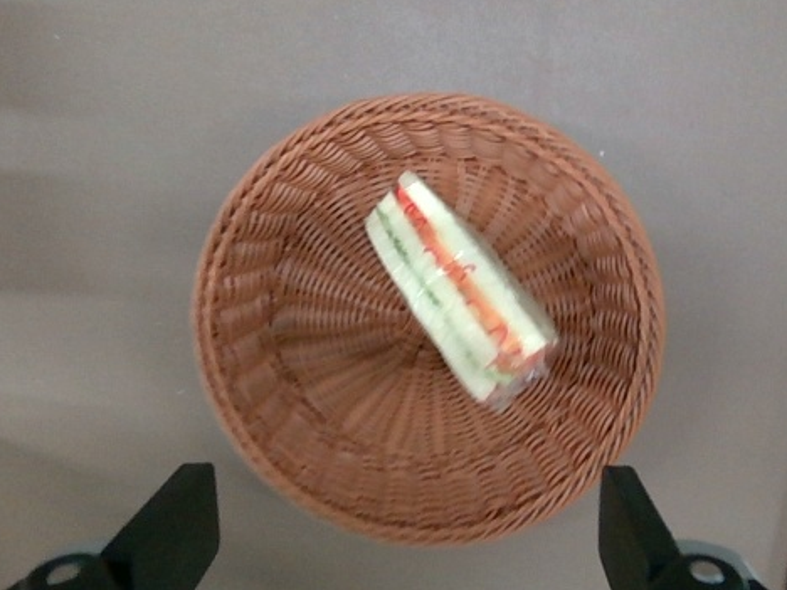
1. How far must you still advance to be level with the basket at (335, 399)? Measure in inches.
11.3 inches.
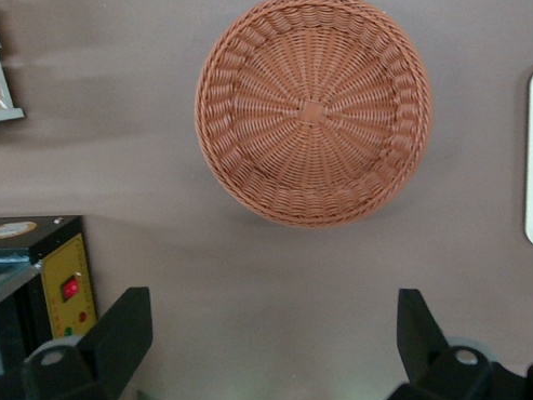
2. How far must you still advance to be level with the basket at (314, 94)? Measure in inches.
16.1 inches.
